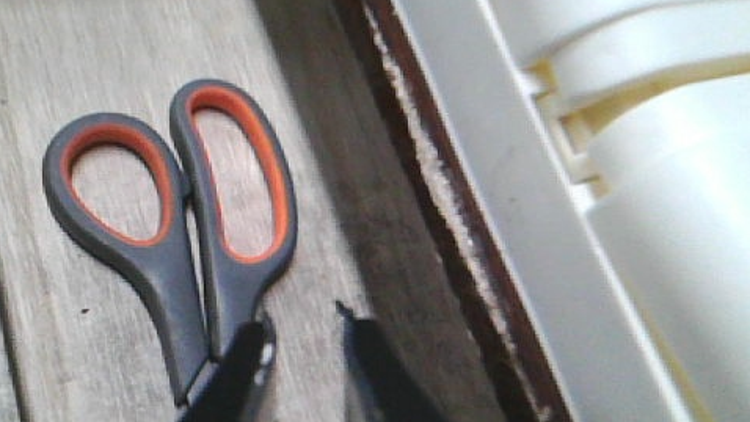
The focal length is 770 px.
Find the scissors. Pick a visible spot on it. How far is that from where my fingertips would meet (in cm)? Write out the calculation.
Where the fingertips would meet: pixel (321, 376), depth ≈ 11.7 cm
Scissors: pixel (156, 262), depth ≈ 23.2 cm
Ahead = object depth - fingertip depth = 23.2 - 11.7 = 11.5 cm
Right of the fingertips ≈ -4.9 cm
Down from the fingertips ≈ -0.3 cm
Straight-line distance = sqrt(ahead^2 + right^2 + down^2) = sqrt(11.5^2 + (-4.9)^2 + (-0.3)^2) = 12.5 cm
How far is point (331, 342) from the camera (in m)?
0.251
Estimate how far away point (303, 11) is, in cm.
30.4
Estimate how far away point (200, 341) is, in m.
0.228
